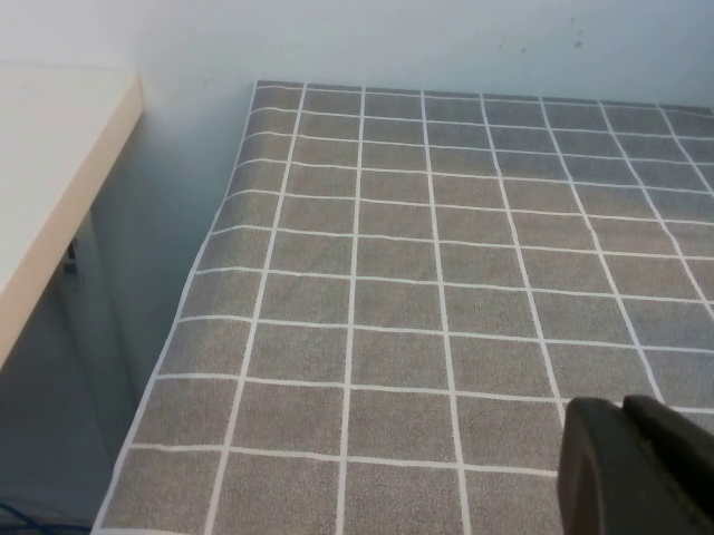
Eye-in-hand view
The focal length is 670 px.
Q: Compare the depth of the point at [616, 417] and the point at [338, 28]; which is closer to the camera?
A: point at [616, 417]
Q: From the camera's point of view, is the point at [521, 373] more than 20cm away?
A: yes
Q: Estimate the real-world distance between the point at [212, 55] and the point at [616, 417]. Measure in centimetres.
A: 55.3
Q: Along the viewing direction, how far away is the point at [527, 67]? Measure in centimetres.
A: 58.8
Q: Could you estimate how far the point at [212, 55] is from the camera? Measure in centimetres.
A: 58.5
